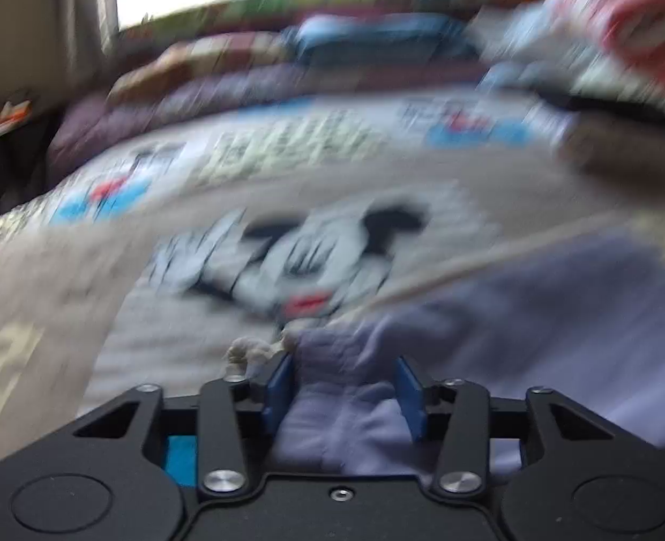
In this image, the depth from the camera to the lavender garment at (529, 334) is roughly 171 millimetres.
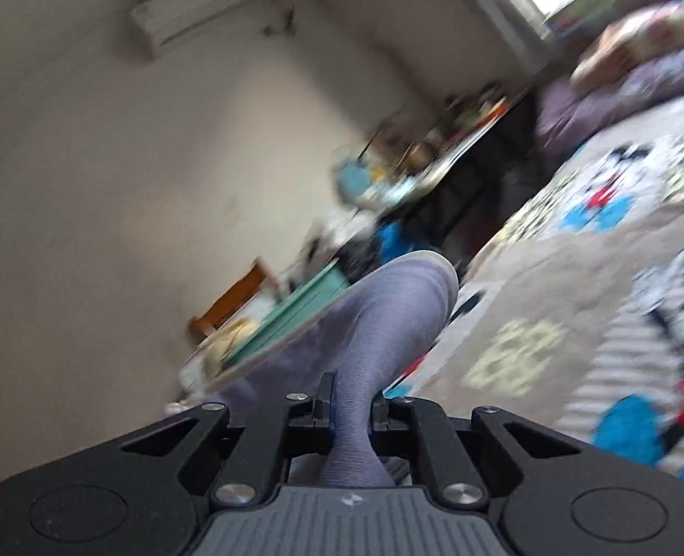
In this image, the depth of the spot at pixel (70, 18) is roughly 1266 millimetres.
